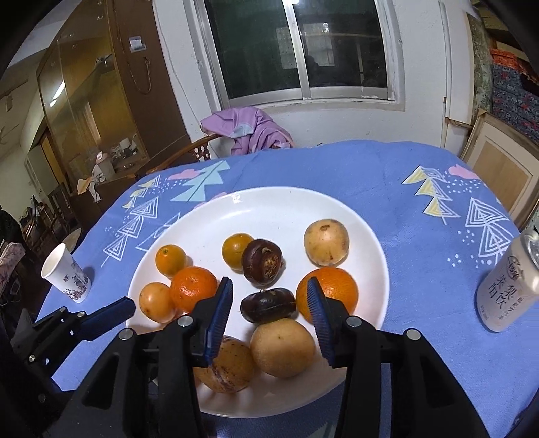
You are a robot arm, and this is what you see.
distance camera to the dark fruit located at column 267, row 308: 135 mm.
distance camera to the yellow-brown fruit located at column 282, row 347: 119 mm.
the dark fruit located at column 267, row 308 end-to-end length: 41 mm.
